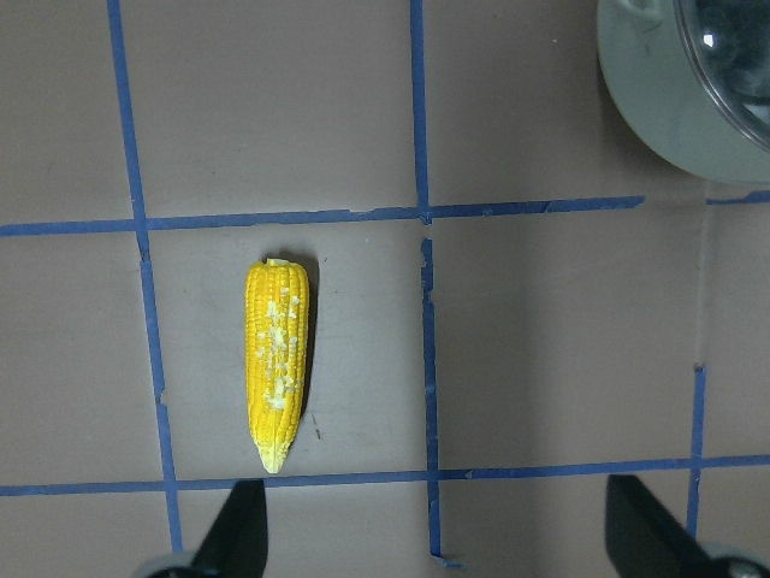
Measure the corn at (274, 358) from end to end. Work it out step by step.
True span ≈ 18.5 cm
Endpoints: (270, 472), (278, 259)
Span in the image = √((278 − 270)² + (472 − 259)²) = 213 px
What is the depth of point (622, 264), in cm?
47.8
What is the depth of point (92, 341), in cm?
49.0
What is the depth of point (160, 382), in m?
0.497
